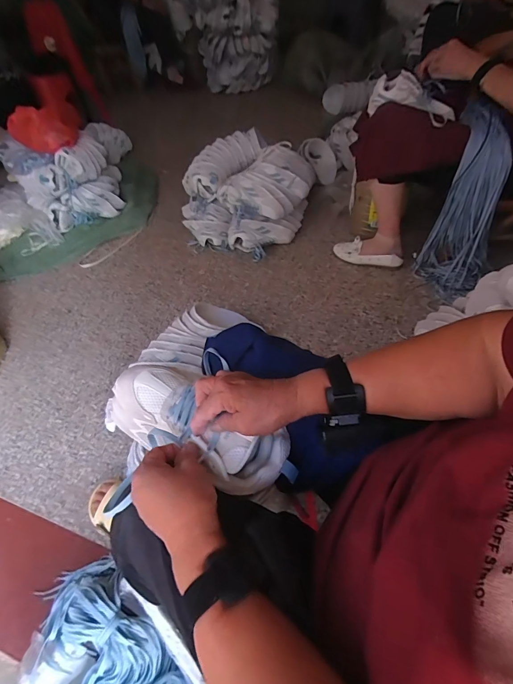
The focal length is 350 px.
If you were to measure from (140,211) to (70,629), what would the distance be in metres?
1.423

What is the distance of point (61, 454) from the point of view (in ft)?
2.924

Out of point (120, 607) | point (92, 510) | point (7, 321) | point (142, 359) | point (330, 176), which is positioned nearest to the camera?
point (120, 607)

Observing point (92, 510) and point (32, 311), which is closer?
point (92, 510)

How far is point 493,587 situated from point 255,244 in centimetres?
118.5

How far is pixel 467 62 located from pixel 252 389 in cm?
97.3

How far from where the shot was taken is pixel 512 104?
76.5 cm

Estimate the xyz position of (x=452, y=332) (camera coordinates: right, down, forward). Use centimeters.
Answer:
(18.3, -0.9, 32.6)

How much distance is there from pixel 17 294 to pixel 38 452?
0.660 meters

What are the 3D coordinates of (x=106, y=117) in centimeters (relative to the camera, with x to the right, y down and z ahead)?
(-101.2, -151.1, 236.0)

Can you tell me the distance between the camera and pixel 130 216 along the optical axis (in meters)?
1.515

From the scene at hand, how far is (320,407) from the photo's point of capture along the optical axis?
0.347m

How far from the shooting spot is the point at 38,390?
1011 mm

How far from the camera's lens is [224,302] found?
45.95 inches

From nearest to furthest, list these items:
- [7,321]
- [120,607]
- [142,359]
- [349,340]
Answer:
1. [120,607]
2. [142,359]
3. [349,340]
4. [7,321]

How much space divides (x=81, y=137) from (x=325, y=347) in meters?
1.276

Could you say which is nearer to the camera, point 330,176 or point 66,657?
point 66,657

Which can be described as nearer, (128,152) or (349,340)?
(349,340)

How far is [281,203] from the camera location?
3.989ft

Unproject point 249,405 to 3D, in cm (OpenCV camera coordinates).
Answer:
(-0.7, 6.3, 34.4)

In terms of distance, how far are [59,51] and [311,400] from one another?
8.785ft

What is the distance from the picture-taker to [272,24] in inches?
83.01

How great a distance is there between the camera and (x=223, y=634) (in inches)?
9.19
